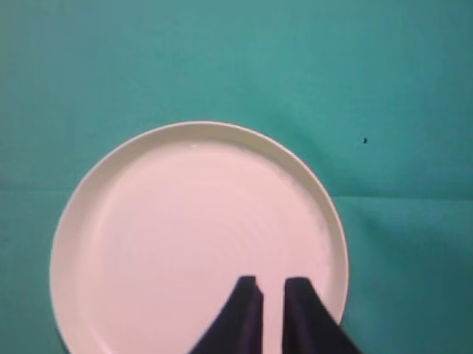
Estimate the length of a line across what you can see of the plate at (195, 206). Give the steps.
True size ≈ 20.1 cm
Edge pixels: (51, 262), (347, 269)
Apparent size = √((347 - 51)² + (269 - 262)²) = 296 px
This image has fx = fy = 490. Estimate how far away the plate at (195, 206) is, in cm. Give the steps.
Distance from the camera = focal length · true size / apparent size = 490 · 20.1 / 296 = 33.3 cm
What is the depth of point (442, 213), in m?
0.346
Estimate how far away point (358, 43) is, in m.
0.368
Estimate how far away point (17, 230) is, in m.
0.368
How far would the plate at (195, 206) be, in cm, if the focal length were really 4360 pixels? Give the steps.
Distance from the camera = focal length · true size / apparent size = 4360 · 20.1 / 296 = 296.1 cm
